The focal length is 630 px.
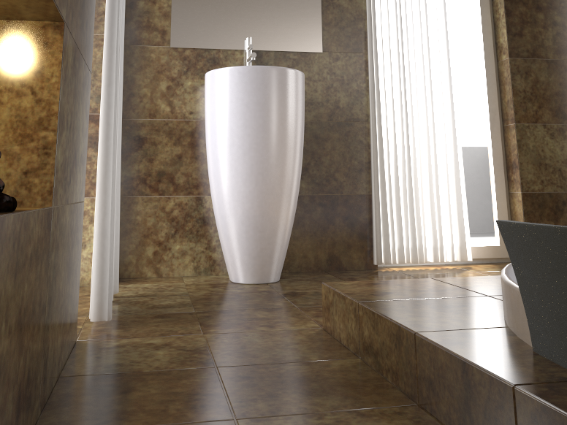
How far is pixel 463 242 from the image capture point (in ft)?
10.6

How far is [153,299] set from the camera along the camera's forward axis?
2.42 m

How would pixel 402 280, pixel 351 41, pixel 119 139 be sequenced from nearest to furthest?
pixel 402 280
pixel 119 139
pixel 351 41

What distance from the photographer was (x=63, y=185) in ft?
4.41

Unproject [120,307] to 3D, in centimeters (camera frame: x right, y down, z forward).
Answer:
(-55, 31, 227)

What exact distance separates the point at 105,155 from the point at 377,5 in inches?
73.0

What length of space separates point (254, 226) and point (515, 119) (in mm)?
1598

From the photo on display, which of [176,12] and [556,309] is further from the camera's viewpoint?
[176,12]

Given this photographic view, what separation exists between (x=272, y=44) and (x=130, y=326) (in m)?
1.64

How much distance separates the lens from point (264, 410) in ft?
4.11

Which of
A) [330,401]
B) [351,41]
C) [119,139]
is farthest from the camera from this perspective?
[351,41]

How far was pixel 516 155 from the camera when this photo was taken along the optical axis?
338cm

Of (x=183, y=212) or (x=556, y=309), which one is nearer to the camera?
(x=556, y=309)

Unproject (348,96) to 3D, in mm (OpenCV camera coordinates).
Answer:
(333, -575, 3173)

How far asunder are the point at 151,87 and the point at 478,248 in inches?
73.8

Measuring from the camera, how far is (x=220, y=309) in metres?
2.22

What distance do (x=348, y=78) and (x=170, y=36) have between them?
925mm

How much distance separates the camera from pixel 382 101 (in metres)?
3.18

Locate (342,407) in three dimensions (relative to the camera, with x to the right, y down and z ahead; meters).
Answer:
(0.11, 0.34, 1.27)

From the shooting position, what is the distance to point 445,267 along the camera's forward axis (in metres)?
3.29

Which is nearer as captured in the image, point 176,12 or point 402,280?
point 402,280

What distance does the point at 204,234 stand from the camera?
3053 millimetres

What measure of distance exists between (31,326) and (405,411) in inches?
25.9
